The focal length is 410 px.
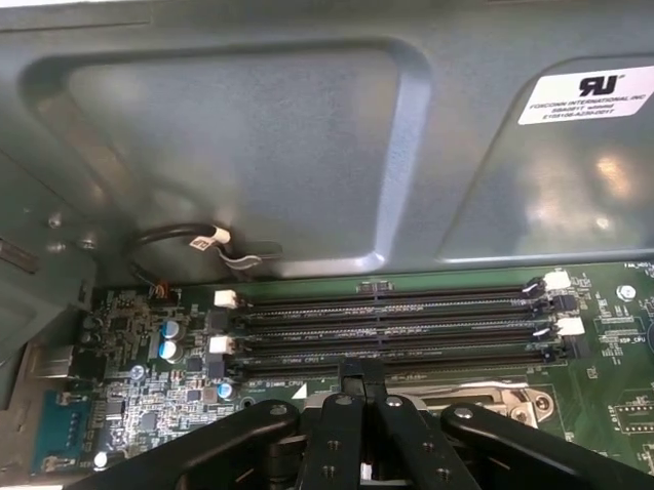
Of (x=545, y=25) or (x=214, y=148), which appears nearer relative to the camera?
(x=545, y=25)

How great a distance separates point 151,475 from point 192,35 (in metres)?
0.087

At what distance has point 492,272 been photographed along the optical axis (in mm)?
192

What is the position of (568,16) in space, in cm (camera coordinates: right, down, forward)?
(4.6, -4.4, 7.7)

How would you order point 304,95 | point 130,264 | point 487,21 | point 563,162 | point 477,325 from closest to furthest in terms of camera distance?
1. point 487,21
2. point 304,95
3. point 563,162
4. point 130,264
5. point 477,325

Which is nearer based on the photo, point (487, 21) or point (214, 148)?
point (487, 21)

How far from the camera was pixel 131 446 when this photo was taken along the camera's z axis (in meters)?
0.169

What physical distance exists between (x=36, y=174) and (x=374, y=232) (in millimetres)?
115

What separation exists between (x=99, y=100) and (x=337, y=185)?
7.1 centimetres

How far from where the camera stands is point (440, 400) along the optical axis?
0.571 feet

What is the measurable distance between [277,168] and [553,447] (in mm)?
102

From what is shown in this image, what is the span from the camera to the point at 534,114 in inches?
4.02

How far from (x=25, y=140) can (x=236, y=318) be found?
0.339 ft

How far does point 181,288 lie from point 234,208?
0.241 ft

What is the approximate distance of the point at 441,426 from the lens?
10.6cm

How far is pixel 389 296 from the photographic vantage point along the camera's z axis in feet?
0.626

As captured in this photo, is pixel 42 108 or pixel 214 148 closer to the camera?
pixel 42 108

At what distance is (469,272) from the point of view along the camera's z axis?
19.3 centimetres

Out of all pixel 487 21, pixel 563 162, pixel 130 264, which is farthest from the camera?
pixel 130 264

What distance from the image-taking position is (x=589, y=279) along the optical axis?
0.629 ft

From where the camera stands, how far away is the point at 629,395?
0.560 feet

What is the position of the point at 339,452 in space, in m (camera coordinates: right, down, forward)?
(0.003, 0.045, 0.087)

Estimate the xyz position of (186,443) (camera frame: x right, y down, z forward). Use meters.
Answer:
(-0.032, 0.045, 0.090)
